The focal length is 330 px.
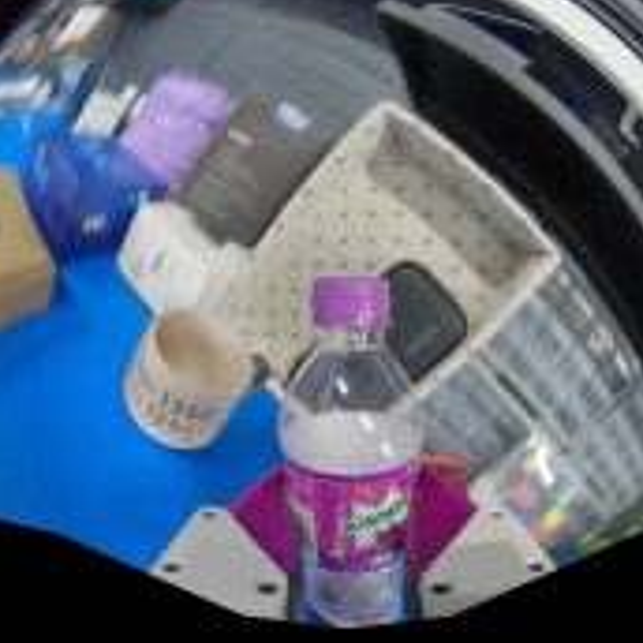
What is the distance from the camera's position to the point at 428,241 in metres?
0.370

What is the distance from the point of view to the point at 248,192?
1.298 ft

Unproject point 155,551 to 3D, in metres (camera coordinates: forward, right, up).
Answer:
(0.167, -0.127, -0.164)

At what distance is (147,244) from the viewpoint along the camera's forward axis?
344 mm

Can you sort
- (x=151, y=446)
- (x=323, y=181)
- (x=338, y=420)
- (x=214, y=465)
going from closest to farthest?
(x=338, y=420), (x=151, y=446), (x=214, y=465), (x=323, y=181)

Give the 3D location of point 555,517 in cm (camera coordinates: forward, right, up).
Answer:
(34.0, 36.1, -31.1)

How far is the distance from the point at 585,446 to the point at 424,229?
1.381ft

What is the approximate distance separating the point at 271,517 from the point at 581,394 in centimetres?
46.6

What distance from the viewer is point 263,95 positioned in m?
0.332

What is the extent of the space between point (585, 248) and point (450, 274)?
0.306m

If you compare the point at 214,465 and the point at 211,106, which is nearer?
the point at 214,465

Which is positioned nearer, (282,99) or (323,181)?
(323,181)

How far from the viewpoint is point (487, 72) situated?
0.695ft

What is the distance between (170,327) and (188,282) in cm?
8.7

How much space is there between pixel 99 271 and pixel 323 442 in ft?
1.252

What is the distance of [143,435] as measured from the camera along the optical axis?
24.1 centimetres

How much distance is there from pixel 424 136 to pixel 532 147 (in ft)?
0.514

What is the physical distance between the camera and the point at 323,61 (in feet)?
1.693

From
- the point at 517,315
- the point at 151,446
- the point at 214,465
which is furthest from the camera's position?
the point at 517,315

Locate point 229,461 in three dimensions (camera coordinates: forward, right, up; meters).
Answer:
(0.282, -0.089, -0.131)

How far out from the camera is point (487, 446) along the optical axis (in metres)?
0.419

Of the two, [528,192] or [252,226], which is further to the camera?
[528,192]

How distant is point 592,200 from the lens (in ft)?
0.837
